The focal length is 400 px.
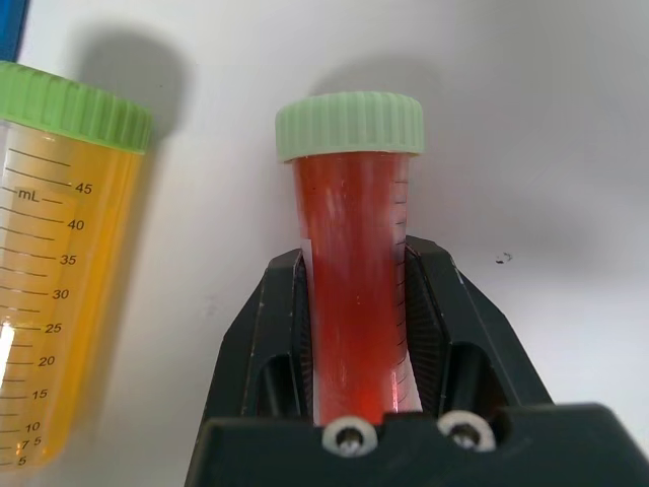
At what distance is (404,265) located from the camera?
88 millimetres

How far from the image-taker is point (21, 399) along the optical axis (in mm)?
99

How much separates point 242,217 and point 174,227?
1.9 cm

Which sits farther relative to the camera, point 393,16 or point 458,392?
point 393,16

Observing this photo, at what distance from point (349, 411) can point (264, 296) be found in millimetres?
34

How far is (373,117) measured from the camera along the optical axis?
0.077 m

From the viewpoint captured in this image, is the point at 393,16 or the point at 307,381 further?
the point at 393,16

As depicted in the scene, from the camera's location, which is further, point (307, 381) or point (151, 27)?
point (151, 27)

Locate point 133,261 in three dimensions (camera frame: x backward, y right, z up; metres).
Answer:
(-0.112, -0.053, -0.005)

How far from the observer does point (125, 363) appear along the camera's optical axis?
11.5 cm

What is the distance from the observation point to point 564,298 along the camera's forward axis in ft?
0.346

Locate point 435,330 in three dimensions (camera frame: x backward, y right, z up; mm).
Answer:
(-69, 20, -15)

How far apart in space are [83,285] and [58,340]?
15 millimetres

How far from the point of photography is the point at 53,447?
0.352 feet

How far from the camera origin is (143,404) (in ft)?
0.381

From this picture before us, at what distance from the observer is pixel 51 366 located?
10.2 cm

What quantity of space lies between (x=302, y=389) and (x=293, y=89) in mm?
74

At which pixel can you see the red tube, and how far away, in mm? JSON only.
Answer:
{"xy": [355, 305], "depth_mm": 83}
